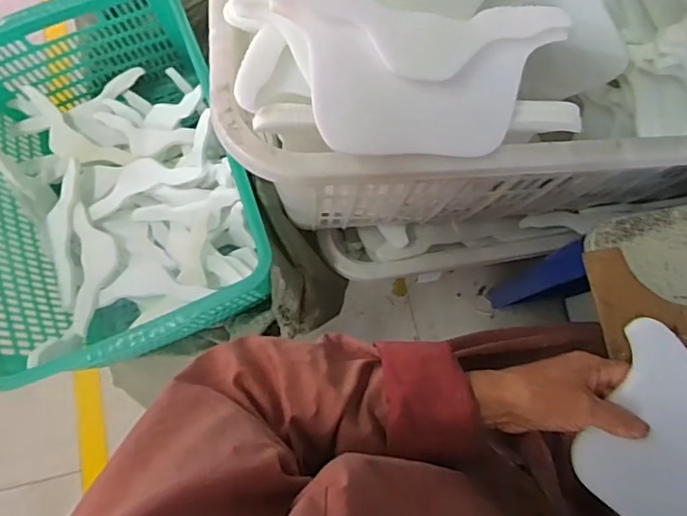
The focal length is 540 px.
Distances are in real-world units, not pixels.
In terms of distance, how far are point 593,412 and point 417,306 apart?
0.819 meters

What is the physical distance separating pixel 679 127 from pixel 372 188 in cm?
36.2

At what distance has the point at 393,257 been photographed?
2.876 ft

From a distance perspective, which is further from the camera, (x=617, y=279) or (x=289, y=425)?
(x=617, y=279)

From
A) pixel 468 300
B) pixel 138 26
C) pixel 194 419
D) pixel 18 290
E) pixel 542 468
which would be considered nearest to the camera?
pixel 194 419

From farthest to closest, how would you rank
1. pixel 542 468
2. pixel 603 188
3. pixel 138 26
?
1. pixel 138 26
2. pixel 603 188
3. pixel 542 468

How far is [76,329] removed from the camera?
837 mm

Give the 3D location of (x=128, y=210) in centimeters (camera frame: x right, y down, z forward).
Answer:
(-37.0, -8.6, 93.5)

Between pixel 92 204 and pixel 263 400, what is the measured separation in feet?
2.109

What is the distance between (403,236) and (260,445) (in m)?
0.579

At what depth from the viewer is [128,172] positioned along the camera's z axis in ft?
2.945

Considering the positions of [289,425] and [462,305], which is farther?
[462,305]

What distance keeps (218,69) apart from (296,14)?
124 millimetres

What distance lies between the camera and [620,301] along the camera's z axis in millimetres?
577

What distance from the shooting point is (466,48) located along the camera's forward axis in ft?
1.463

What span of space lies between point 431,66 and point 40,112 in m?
0.785

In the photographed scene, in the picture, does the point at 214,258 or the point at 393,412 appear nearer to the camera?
the point at 393,412

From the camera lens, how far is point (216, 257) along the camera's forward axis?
0.891m

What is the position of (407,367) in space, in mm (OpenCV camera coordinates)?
(52, 86, 440)

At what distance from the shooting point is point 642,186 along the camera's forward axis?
73.0 centimetres

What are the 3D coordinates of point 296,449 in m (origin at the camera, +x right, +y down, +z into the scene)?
(-0.033, 0.133, 0.397)

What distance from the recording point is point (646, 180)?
70.8cm

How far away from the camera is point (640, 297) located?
23.10 inches
